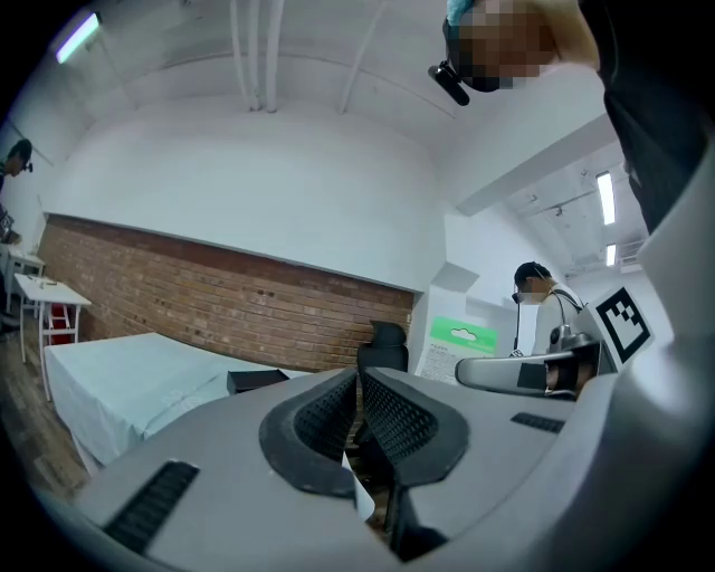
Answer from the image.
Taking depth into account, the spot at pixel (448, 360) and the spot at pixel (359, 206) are 118.9 centimeters apart.
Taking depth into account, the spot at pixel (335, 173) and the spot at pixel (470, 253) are 120.0 centimeters apart.
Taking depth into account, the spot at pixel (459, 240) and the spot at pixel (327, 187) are 104.5 centimeters apart.
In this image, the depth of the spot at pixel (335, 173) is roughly 111.9 centimeters.
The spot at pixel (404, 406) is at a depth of 6.8 centimeters.
